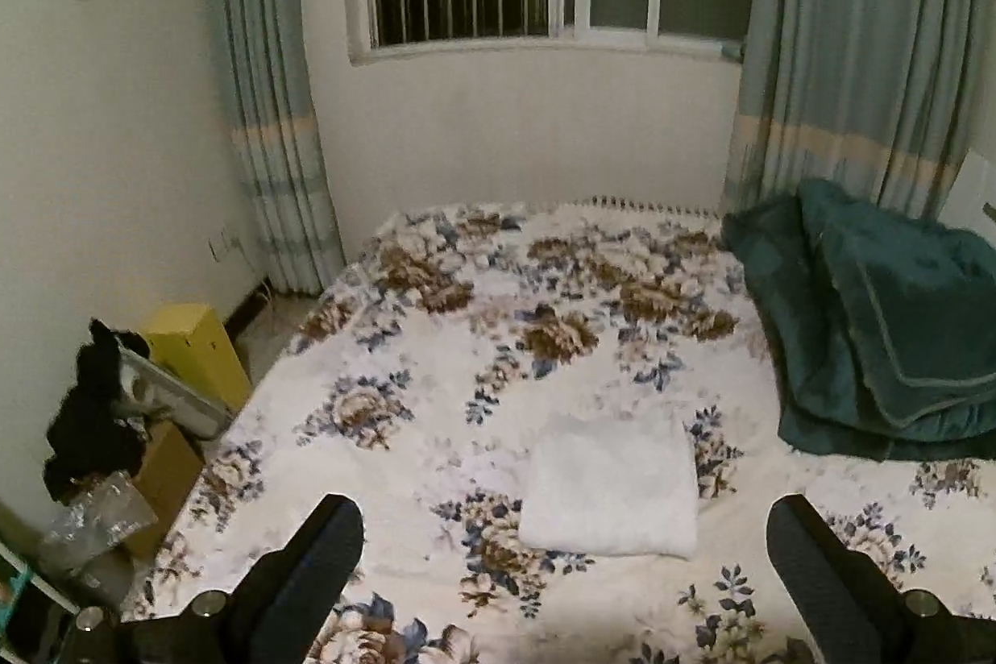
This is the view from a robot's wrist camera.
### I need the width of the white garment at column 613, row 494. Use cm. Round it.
26 cm

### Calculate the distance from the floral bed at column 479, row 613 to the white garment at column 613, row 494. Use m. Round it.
0.27 m

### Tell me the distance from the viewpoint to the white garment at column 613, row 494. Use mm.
720 mm

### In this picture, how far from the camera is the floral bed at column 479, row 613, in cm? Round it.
59 cm

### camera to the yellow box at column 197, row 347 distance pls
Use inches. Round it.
49 in

